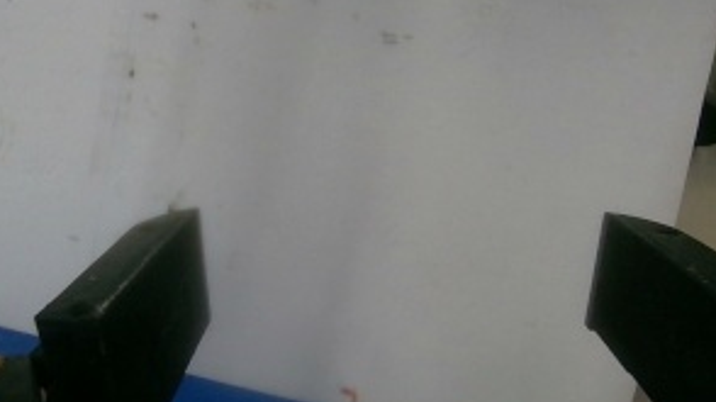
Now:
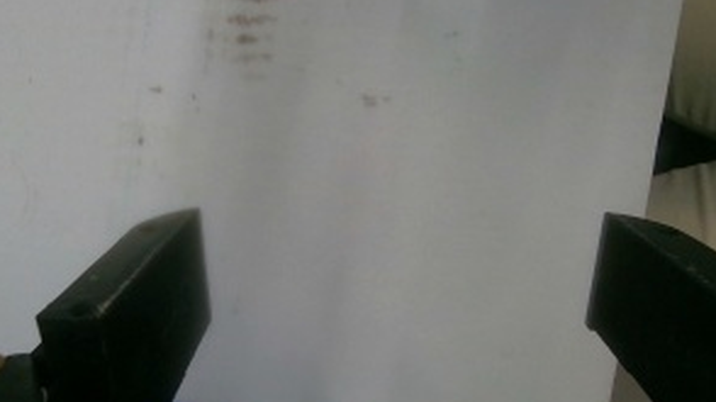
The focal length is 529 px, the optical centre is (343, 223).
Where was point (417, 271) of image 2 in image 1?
[434, 229]
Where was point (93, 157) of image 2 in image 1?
[78, 89]
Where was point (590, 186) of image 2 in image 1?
[628, 142]
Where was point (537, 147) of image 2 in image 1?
[572, 97]
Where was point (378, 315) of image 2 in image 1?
[389, 276]
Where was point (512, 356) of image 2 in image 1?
[534, 327]
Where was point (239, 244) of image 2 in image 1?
[238, 193]
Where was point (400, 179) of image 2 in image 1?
[420, 126]
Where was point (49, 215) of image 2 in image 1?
[26, 153]
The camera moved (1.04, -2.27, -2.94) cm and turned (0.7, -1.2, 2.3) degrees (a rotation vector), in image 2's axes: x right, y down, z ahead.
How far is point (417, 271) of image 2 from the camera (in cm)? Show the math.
Same point in image 1: (434, 229)
Lens distortion: small
With the camera's turn undone = (434, 229) rotated by (-0.7, 1.2, -2.3) degrees = (446, 232)
Shift in y = 232 − 271 = -39 px
Pixels from centre = 232 − 223 = 9 px
Depth = (focal length × move down − pixels from centre × move ahead) ÷ shift = (529 × (-2.27) − 9 × (-2.94)) ÷ (-39) = (-1200.83 − (-26.46)) ÷ (-39) = -1174.37 ÷ (-39) = 30.1 cm
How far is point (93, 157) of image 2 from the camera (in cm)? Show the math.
Same point in image 1: (78, 89)
Lens distortion: small
With the camera's turn undone = (78, 89) rotated by (-0.7, 1.2, -2.3) degrees = (88, 108)
Shift in y = 108 − 157 = -49 px
Pixels from centre = 108 − 223 = -115 px
Depth = (focal length × move down − pixels from centre × move ahead) ÷ shift = (529 × (-2.27) − (-115) × (-2.94)) ÷ (-49) = (-1200.83 − 338.1) ÷ (-49) = -1538.93 ÷ (-49) = 31.4 cm
